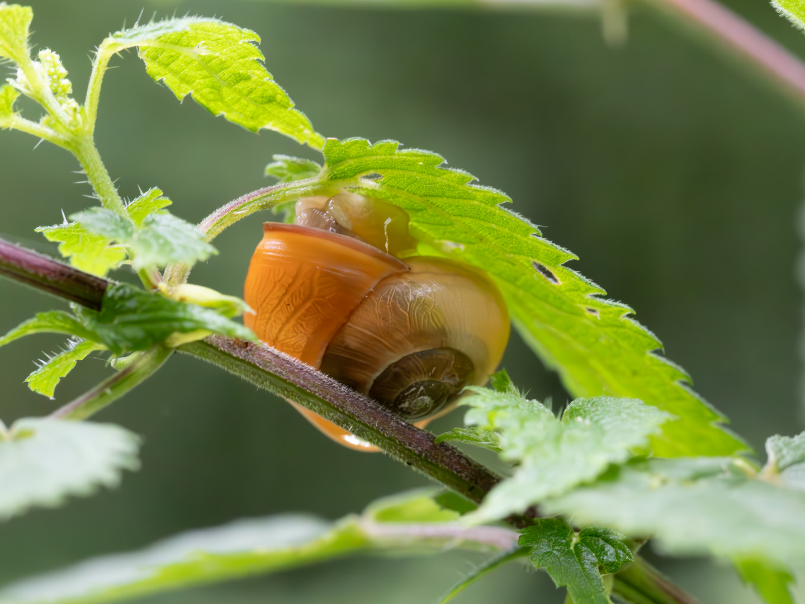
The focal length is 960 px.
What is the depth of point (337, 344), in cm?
7.4
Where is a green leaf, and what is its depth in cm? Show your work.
Location: (533, 287)
Opposite edges: (330, 138), (733, 451)
Size in the image = sqrt((733 - 330)^2 + (451 - 138)^2) = 510 px
True size: about 3.8 cm
Distance = focal length * true size / size in the image = 960 * 3.8 / 510 = 7.2 cm
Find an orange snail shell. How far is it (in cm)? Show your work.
Location: (374, 313)
Opposite edges: (251, 260), (493, 369)
Size in the image = sqrt((493 - 251)^2 + (369 - 260)^2) = 265 px
True size: about 2.0 cm
Distance = focal length * true size / size in the image = 960 * 2.0 / 265 = 7.2 cm
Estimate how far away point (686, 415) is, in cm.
7.3
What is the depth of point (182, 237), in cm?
5.7
